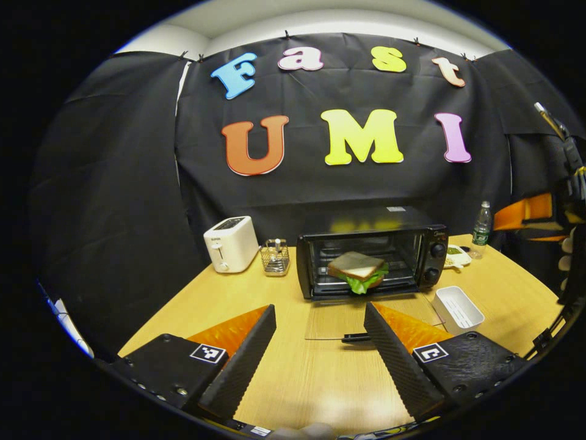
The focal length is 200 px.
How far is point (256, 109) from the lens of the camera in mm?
741

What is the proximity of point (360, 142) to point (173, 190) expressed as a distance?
0.85 meters

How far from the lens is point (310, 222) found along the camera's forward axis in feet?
1.53

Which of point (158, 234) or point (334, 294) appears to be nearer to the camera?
point (334, 294)

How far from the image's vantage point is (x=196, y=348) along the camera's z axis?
0.219 ft

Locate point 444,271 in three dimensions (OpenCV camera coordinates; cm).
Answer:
(41.7, 16.4, 40.7)

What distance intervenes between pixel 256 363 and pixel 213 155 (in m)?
0.90

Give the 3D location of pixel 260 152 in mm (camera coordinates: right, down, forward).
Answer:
(-148, -327, 788)

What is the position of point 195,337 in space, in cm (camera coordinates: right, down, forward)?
(-6.1, 7.6, 8.4)

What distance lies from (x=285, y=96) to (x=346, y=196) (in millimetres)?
580

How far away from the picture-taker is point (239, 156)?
79.8 cm

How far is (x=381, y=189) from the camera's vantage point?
721mm

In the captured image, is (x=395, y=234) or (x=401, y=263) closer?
(x=395, y=234)

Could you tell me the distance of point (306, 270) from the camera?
1.301ft

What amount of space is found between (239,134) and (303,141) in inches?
11.57

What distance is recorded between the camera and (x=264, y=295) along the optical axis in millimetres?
464

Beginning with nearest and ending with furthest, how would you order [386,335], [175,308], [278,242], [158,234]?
[386,335] → [175,308] → [278,242] → [158,234]

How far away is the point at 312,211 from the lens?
0.79m

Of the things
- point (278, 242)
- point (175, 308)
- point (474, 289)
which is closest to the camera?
point (474, 289)

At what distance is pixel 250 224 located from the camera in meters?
0.69

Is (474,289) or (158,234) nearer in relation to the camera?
(474,289)

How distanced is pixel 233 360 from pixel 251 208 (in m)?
0.79

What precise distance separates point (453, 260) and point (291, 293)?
48.1cm
